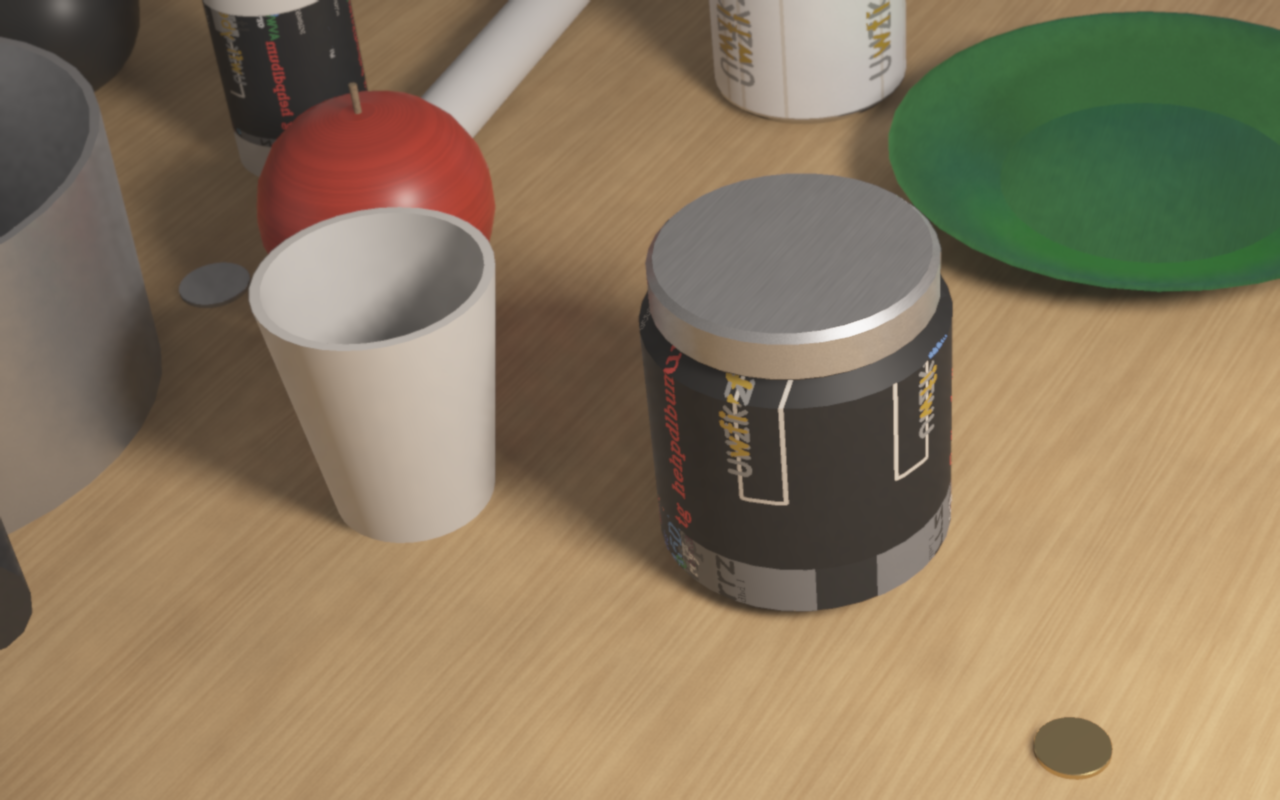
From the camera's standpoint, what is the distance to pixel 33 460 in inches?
24.95

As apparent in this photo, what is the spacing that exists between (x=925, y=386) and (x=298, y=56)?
31.4 cm

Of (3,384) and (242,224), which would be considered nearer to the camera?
(3,384)

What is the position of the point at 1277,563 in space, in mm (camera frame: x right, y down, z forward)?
(179, 46, 582)

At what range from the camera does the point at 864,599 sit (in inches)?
22.68

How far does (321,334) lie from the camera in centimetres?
62.4

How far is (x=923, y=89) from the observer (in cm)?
76.0

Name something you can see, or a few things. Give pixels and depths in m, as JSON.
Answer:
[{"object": "cup", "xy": [395, 395], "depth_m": 0.577}]

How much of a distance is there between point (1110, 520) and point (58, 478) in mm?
320

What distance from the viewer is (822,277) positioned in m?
0.540

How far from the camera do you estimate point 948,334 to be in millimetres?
550

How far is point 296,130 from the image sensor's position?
680 mm

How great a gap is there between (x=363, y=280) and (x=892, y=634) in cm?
19.0

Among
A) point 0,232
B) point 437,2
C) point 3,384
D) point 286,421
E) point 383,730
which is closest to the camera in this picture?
point 383,730

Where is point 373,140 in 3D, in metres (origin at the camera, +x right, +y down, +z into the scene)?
(-0.086, -0.083, 0.667)

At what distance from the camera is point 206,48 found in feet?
2.875

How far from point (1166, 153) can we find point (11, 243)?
0.399m

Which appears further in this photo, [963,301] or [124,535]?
[963,301]
